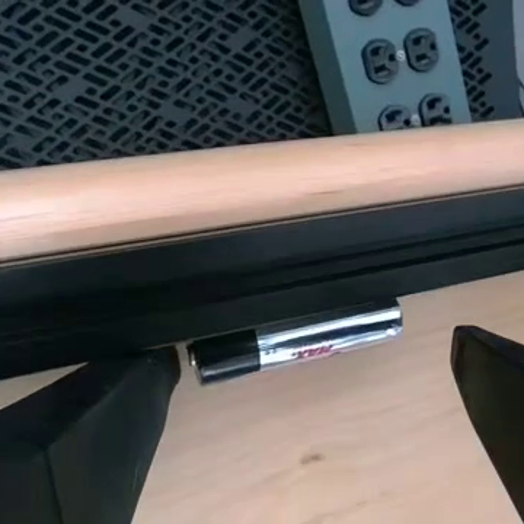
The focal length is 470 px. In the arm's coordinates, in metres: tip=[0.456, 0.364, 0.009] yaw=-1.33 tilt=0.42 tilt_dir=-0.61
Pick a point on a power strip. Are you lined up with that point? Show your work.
Power strip: pixel (382, 41)
Going straight down, the gripper lands at: (311, 349)
Offset right in the image ≈ 0.031 m
Offset up in the image ≈ 0.081 m
Image right, in the arm's axes = (cos(yaw), sin(yaw)) = (cos(-1.33), sin(-1.33)) = (0.238, -0.971)
Image up, in the arm's axes = (-sin(yaw), cos(yaw)) = (0.971, 0.238)
Move = offset right × image right + offset up × image up = 0.031 × (0.238, -0.971) + 0.081 × (0.971, 0.238) = (0.086, -0.011) m
Target = tip + move = (0.456, 0.364) + (0.086, -0.011) = (0.542, 0.353) m
Distance to move = √(0.086² + (-0.011)²) = 0.087 m
Lined up (within 0.02 m)? 0.087 ≥ 0.02, so no
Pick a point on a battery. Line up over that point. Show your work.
Battery: pixel (287, 342)
Going straight down, the gripper lands at: (311, 349)
Offset right in the image ≈ -0.007 m
Offset up in the image ≈ 0.003 m
Image right, in the arm's axes = (cos(yaw), sin(yaw)) = (cos(-1.33), sin(-1.33)) = (0.238, -0.971)
Image up, in the arm's axes = (-sin(yaw), cos(yaw)) = (0.971, 0.238)
Move = offset right × image right + offset up × image up = -0.007 × (0.238, -0.971) + 0.003 × (0.971, 0.238) = (0.001, 0.008) m
Target = tip + move = (0.456, 0.364) + (0.001, 0.008) = (0.457, 0.372) m
Distance to move = √(0.001² + 0.008²) = 0.008 m
Already lined up (within 0.02 m)? 0.008 < 0.02, so yes
